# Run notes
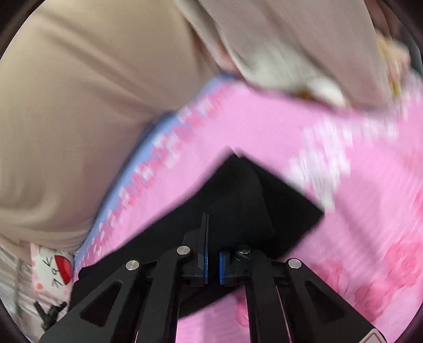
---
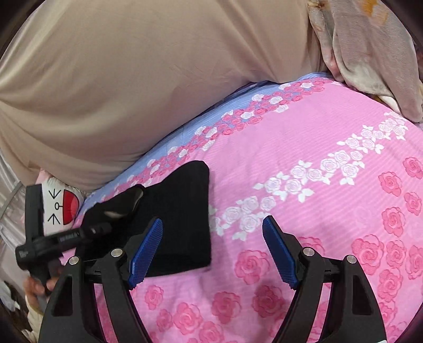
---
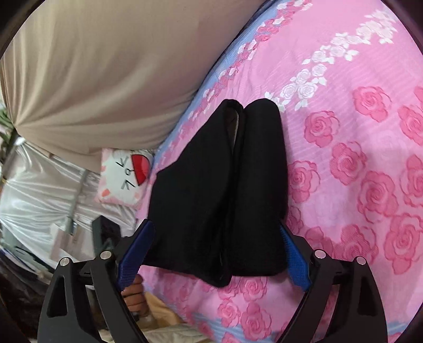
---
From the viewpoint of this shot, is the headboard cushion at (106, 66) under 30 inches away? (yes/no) Yes.
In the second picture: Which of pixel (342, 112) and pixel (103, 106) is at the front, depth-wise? Pixel (342, 112).
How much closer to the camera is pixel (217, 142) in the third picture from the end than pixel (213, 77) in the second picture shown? 6.4 inches.
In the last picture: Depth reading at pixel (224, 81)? About 14.5 inches.
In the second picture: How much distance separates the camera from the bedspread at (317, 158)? About 7.8 inches.
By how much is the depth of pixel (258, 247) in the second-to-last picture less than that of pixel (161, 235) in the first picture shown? 2.1 inches.
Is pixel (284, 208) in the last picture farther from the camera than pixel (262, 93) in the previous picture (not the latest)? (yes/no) No.
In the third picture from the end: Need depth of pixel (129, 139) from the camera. About 16.1 inches.
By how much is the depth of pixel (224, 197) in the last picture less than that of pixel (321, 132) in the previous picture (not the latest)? 3.5 inches.
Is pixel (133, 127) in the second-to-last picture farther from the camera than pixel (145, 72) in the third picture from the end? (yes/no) Yes.
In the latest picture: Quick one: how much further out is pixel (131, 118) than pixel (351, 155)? About 21.1 inches.
